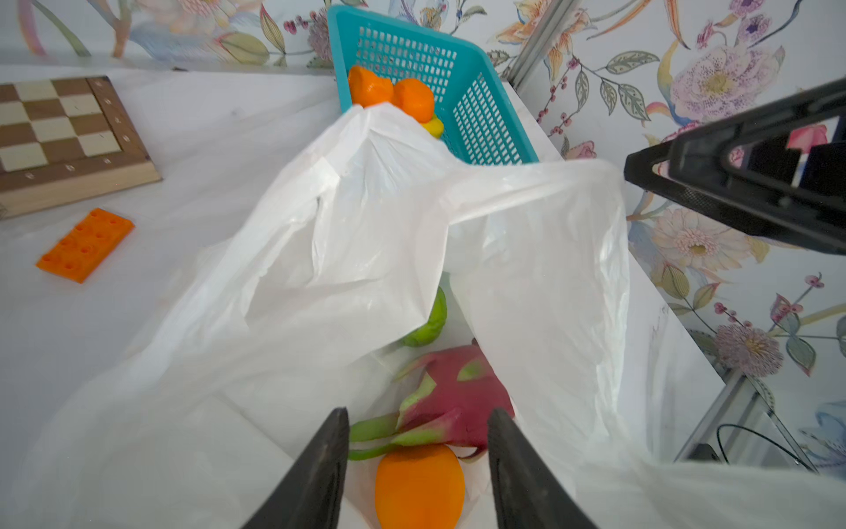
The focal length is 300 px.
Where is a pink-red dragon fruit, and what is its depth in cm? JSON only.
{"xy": [444, 414], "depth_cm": 25.3}
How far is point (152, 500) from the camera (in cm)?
21.9
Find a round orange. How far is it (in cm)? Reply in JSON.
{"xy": [371, 89], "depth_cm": 42.5}
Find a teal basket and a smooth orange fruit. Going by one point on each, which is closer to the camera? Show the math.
Teal basket: pixel (401, 50), depth ≈ 47.0 cm
Smooth orange fruit: pixel (418, 474), depth ≈ 23.2 cm
Compare the depths: 23.2 < 47.0
Closer: smooth orange fruit
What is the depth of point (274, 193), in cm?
14.3
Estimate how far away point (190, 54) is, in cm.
42.9
